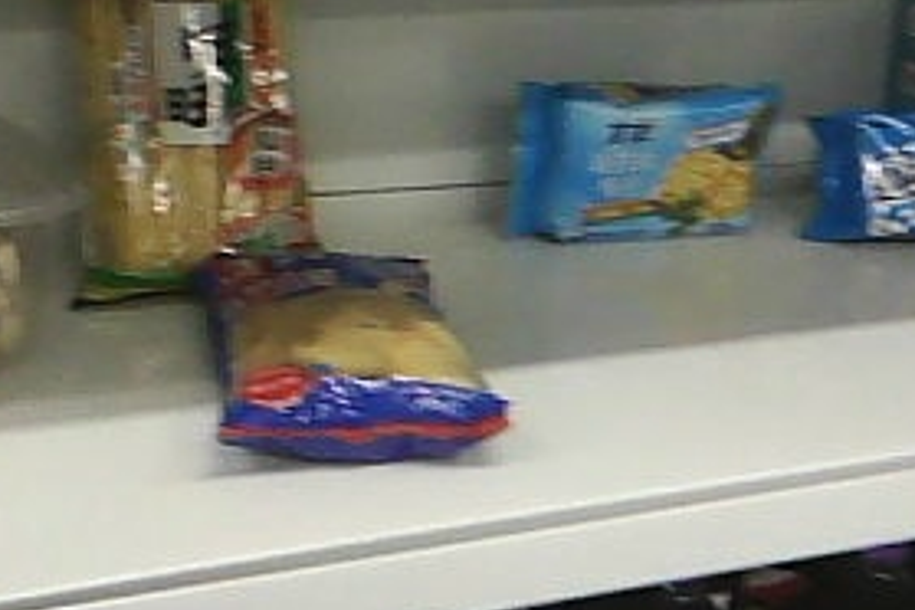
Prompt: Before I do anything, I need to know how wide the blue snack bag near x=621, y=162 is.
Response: 8.9 cm

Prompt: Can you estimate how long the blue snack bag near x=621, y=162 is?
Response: 14.1 cm

